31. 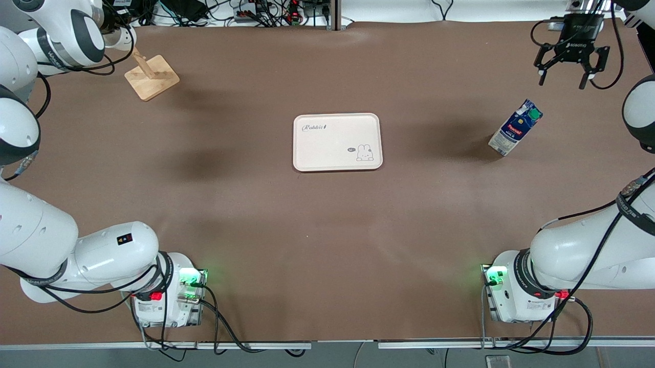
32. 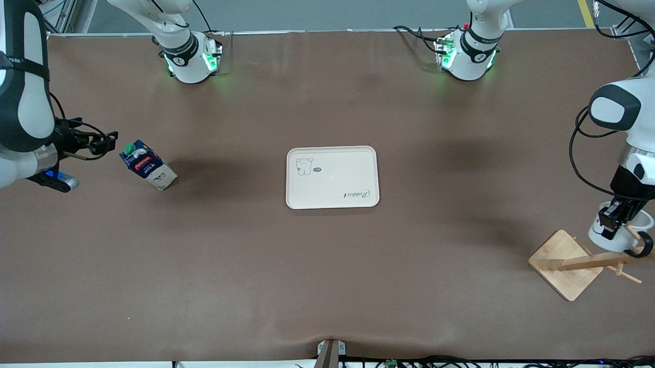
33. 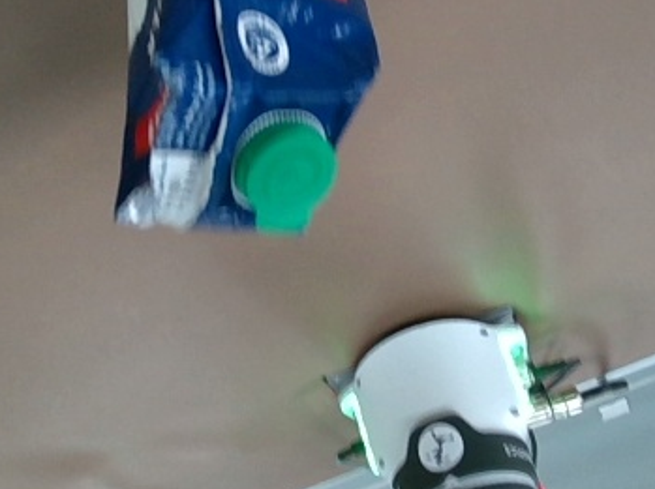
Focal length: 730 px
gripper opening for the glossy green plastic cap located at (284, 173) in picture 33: 3 cm
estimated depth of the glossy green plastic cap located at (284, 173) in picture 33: 22 cm
